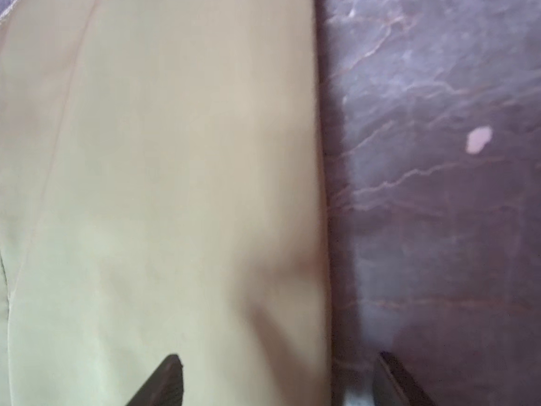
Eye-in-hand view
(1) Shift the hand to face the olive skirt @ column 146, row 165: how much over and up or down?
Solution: 5cm left and 4cm up
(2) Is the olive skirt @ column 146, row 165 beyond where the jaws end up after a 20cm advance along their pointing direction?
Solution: No
